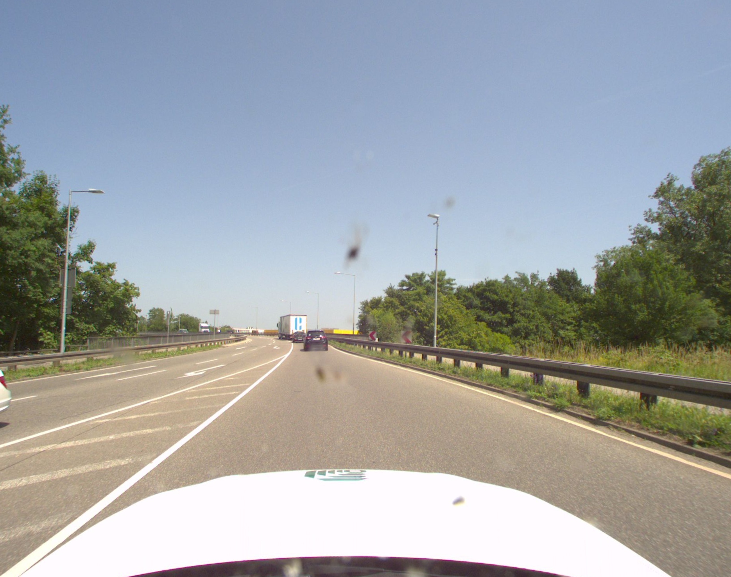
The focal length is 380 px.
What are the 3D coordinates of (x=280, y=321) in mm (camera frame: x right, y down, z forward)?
(-16164, 6193, 69581)

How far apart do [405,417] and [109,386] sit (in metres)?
8.89

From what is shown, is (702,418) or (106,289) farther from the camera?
(106,289)

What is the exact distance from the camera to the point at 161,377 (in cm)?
1197

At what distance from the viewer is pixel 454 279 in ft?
159

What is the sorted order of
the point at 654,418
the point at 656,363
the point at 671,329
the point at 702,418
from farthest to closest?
the point at 671,329 → the point at 656,363 → the point at 654,418 → the point at 702,418

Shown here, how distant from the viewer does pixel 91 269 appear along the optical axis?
24028 millimetres

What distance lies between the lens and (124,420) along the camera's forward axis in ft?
19.8

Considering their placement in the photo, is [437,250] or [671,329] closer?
[437,250]

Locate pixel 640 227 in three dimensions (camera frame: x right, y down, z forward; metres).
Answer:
(36.64, -7.84, 56.13)

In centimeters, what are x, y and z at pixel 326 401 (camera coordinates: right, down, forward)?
(-86, 237, 781)

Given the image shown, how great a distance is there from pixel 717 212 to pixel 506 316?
106 ft

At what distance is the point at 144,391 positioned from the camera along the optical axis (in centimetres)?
908

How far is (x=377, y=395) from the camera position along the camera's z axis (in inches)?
336

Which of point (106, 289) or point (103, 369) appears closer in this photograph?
point (103, 369)

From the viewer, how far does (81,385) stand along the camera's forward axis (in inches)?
411

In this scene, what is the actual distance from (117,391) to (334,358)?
1189 centimetres

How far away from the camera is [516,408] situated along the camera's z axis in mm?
7364

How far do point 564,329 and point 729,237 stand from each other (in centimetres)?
1887

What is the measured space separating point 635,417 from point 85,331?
989 inches

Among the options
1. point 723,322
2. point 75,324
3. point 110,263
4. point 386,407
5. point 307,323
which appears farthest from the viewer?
point 307,323

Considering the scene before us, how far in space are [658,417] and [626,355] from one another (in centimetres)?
1013

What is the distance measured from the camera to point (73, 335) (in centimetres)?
2174
